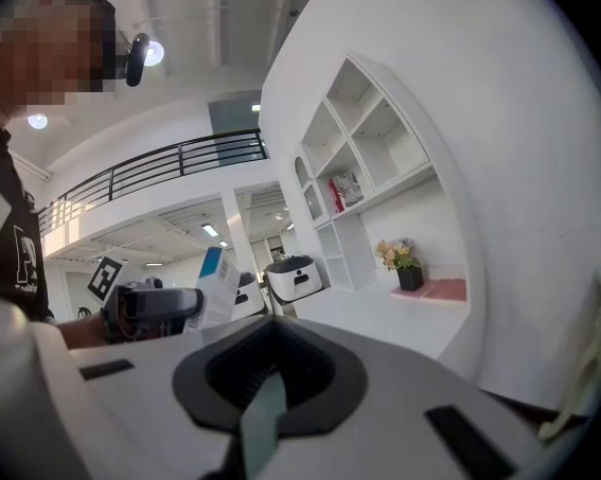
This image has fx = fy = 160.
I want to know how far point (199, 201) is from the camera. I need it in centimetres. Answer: 229.7 centimetres
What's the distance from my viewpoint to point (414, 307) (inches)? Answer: 23.1 inches
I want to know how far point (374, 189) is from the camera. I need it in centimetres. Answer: 69.5 centimetres
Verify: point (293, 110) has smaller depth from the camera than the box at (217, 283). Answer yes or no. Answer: No
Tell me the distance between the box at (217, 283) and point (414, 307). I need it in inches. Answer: 29.7 inches
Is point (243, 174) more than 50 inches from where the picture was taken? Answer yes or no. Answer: Yes
